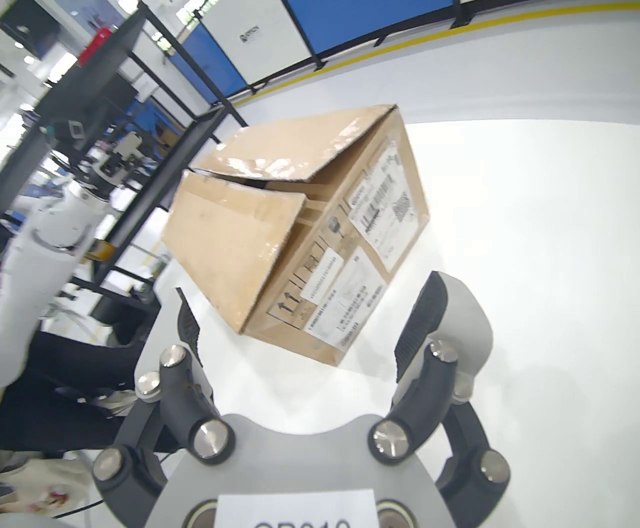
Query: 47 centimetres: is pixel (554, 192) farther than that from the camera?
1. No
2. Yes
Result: 1. No
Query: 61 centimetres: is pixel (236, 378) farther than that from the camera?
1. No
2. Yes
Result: 1. No
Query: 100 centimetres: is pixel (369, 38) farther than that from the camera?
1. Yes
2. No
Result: 1. Yes
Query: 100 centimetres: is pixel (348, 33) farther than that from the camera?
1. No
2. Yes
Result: 2. Yes
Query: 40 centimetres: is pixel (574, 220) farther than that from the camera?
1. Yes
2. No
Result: 2. No
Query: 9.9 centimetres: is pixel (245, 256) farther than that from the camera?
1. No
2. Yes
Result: 2. Yes
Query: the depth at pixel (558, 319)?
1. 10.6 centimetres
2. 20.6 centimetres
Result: 2. 20.6 centimetres
